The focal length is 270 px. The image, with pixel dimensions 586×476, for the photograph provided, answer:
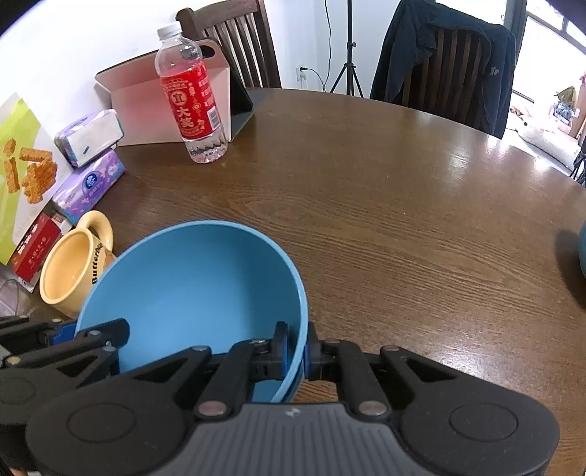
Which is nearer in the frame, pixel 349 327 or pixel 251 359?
pixel 251 359

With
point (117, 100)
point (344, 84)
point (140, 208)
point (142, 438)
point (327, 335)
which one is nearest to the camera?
point (142, 438)

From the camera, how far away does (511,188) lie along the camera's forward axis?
32.9 centimetres

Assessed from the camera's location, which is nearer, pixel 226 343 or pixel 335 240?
pixel 226 343

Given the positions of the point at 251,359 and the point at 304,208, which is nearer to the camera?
the point at 251,359

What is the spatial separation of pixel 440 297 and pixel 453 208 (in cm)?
13.7

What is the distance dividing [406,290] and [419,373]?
20.2cm

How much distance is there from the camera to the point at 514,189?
328mm

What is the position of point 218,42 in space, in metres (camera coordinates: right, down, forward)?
(-0.109, -0.322, 0.284)

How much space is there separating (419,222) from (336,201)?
107 millimetres

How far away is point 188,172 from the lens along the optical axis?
1.269 ft

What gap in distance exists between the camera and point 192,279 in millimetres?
186

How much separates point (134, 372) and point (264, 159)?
1.202ft

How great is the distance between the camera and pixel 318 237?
304 millimetres

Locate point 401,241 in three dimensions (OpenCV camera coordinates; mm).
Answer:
(123, -26, 293)

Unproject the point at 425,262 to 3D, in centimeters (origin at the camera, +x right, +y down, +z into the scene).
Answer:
(14.5, -0.3, 27.7)

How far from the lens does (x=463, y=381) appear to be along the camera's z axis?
0.06 meters

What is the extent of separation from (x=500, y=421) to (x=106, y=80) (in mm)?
657

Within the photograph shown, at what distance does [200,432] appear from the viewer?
0.153 ft

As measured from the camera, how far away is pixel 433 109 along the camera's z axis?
2.932 ft

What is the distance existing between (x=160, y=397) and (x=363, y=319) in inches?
8.70

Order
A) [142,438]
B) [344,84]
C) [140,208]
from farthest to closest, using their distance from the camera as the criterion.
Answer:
[344,84] > [140,208] > [142,438]

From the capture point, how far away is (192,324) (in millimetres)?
190
